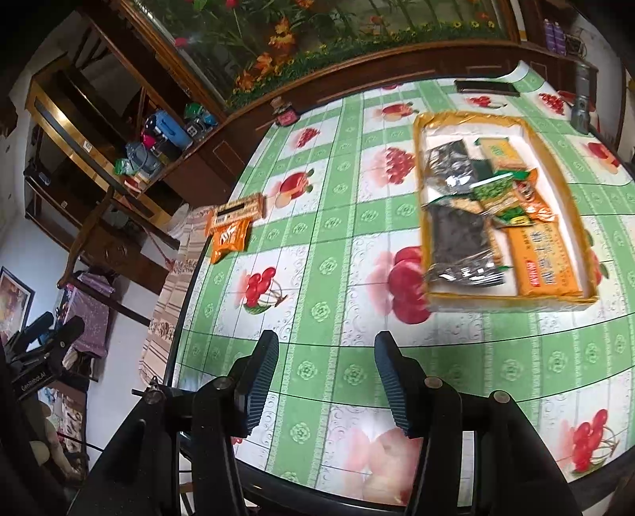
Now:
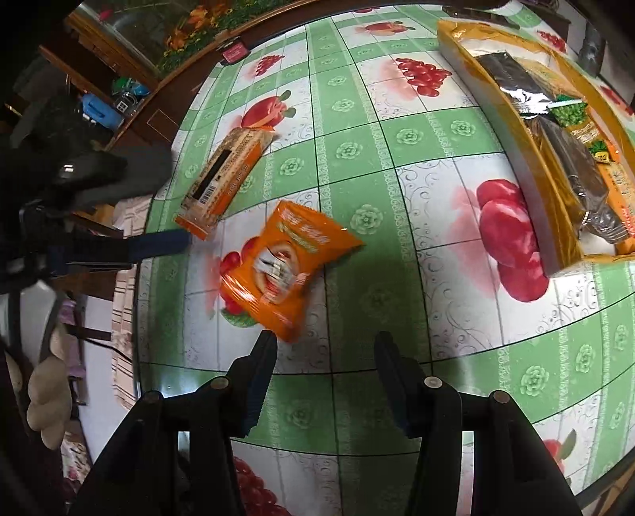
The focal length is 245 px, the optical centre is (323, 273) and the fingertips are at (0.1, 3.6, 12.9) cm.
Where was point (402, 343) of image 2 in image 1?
[326, 333]
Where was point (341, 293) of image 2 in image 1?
[304, 303]
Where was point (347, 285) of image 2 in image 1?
[308, 299]
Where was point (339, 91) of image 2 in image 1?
[342, 176]
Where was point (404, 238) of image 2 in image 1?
[343, 278]
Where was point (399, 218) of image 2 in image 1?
[345, 267]
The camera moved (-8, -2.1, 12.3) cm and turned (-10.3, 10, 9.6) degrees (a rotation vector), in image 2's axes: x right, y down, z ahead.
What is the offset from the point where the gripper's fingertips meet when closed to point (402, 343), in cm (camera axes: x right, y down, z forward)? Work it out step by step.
Same point in image 1: (326, 333)
Lens distortion: small
With the camera's turn undone = (326, 333) rotated by (10.3, -10, -9.6) degrees = (290, 291)
Parallax in x = 290 - 402 = -112 px
Pixels from centre = 290 - 323 = -33 px
Depth = (focal length * move right - pixels from centre * move ahead) / parallax = (245 * (-8) - (-33) * 12.3) / (-112) = (-1960 - (-405.9)) / (-112) = -1554.1 / (-112) = 13.9 cm
Right of the camera ≈ 4.7 cm
Down from the camera ≈ 4.2 cm
Offset = (right, down, depth) - fingertips = (4.7, 4.2, 13.9) - (0.1, 3.6, 12.9) = (4.6, 0.6, 1.0) cm
If I closed now, would that point be between the fingertips? maybe
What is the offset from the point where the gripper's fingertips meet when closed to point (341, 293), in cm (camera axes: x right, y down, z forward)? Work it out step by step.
Same point in image 1: (304, 303)
Lens distortion: small
With the camera's turn undone = (304, 303) rotated by (10.3, -10, -9.6) degrees = (262, 266)
Parallax in x = 262 - 341 = -79 px
Pixels from centre = 262 - 323 = -61 px
Depth = (focal length * move right - pixels from centre * move ahead) / parallax = (245 * (-8) - (-61) * 12.3) / (-79) = (-1960 - (-750.3)) / (-79) = -1209.7 / (-79) = 15.3 cm
Right of the camera = (x - centre x) * depth / focal length = (341 - 323) * 15.3 / 245 = 1.1 cm
Down from the camera = (y - centre y) * depth / focal length = (293 - 273) * 15.3 / 245 = 1.2 cm
Offset = (right, down, depth) - fingertips = (1.1, 1.2, 15.3) - (0.1, 3.6, 12.9) = (1.0, -2.4, 2.4) cm
If I closed now, would that point be between the fingertips? no
